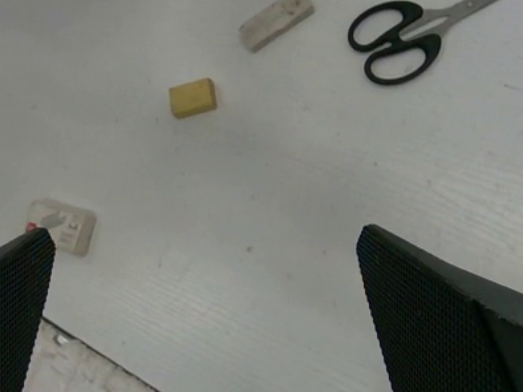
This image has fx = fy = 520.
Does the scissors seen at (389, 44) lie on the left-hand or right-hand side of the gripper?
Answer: The answer is right.
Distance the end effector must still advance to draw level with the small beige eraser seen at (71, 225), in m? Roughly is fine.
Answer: Estimated 0.14 metres.
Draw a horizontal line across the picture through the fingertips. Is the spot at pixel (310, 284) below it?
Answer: Yes.
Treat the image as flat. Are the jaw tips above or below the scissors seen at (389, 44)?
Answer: The jaw tips appear below the scissors seen at (389, 44) in the image.
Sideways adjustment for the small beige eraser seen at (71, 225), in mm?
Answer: 104 millimetres to the left, roughly.
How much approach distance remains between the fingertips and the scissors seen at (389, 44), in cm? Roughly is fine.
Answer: Estimated 21 centimetres.
